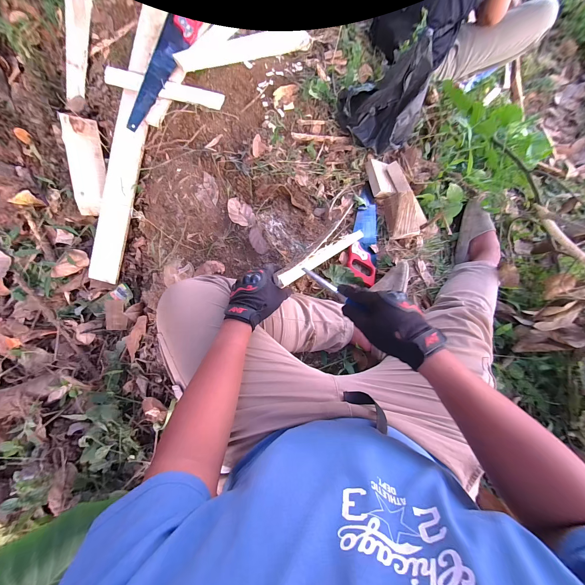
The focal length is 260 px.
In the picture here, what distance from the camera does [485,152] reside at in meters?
1.028

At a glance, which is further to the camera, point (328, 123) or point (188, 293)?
point (328, 123)

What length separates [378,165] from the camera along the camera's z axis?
89.2cm

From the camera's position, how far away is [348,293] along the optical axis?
1.474 ft

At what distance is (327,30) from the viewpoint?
1120mm

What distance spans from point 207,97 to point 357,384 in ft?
3.072

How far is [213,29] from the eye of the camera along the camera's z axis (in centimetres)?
84.4

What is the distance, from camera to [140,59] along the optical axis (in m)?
0.798

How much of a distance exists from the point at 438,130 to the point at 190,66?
3.117 ft

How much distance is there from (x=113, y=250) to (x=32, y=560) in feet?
2.295

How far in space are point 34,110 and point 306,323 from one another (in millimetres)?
1162

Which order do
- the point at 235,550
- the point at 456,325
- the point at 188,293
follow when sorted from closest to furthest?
the point at 235,550 < the point at 188,293 < the point at 456,325

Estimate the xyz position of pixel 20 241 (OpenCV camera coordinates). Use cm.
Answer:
(-88.8, -16.8, 83.8)

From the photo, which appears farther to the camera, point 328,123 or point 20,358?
point 328,123

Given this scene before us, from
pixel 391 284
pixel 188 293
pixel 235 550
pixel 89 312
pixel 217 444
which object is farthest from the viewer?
pixel 89 312

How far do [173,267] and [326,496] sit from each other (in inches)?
24.38

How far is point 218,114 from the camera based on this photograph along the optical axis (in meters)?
0.797

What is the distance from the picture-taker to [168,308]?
1.617ft

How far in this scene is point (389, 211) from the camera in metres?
0.853

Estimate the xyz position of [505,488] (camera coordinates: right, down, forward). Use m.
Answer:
(0.265, 0.244, 0.319)

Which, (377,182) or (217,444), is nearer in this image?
(217,444)

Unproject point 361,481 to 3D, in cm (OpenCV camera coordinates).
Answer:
(7.1, 19.3, 26.2)

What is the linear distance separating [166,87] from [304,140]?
17.69 inches
